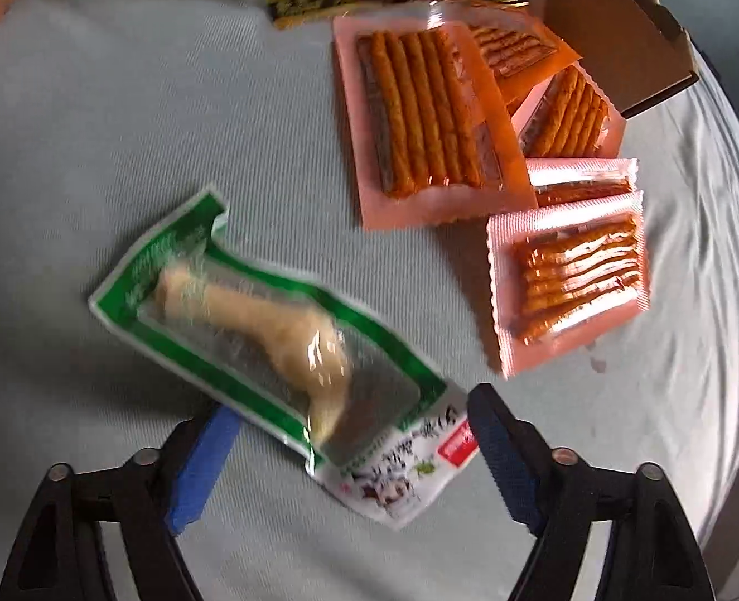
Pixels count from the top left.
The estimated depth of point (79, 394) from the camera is 8.6 cm.
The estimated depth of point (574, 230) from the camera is 11.4 cm.
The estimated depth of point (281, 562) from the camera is 10.6 cm.
